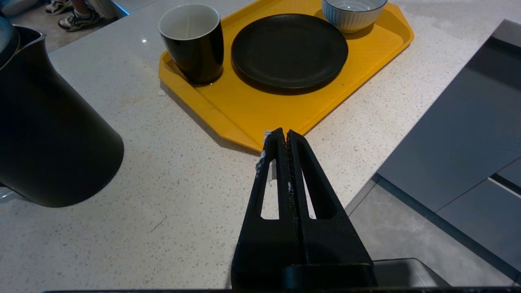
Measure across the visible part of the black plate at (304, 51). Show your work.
Actual size ≈ 20.1 cm
Endpoints: (231, 51), (347, 51)
Apparent size = 347 - 231 = 116 px
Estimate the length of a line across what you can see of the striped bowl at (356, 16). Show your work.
Actual size ≈ 9.1 cm
Endpoints: (325, 16), (378, 16)
Apparent size = 378 - 325 = 53 px
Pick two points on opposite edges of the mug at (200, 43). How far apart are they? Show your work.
Actual size ≈ 8.1 cm
Endpoints: (167, 48), (223, 40)
Apparent size = sqrt((223 - 167)^2 + (48 - 40)^2) = 57 px
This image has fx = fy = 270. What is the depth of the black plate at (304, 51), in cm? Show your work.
Depth = focal length * actual size / apparent size = 270 * 20.1 / 116 = 46.8 cm
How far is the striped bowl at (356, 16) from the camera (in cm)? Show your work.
Depth = focal length * actual size / apparent size = 270 * 9.1 / 53 = 46.4 cm
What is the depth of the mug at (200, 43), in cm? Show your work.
Depth = focal length * actual size / apparent size = 270 * 8.1 / 57 = 38.4 cm
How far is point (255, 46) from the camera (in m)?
0.482
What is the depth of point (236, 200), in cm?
33.9
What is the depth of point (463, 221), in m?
0.967
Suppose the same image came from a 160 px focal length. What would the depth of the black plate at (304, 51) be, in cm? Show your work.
Depth = focal length * actual size / apparent size = 160 * 20.1 / 116 = 27.7 cm
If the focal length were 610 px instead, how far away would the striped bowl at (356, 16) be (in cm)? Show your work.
Depth = focal length * actual size / apparent size = 610 * 9.1 / 53 = 104.7 cm
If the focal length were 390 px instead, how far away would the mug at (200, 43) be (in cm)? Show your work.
Depth = focal length * actual size / apparent size = 390 * 8.1 / 57 = 55.4 cm
